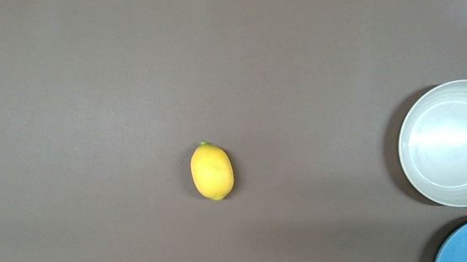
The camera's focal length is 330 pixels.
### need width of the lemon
The real-world width of the lemon is close to 2.5 inches.

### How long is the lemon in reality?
Tip to tip, the lemon measures about 3.6 inches.

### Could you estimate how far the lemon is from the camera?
In camera coordinates, the lemon has a depth of 19.0 inches.

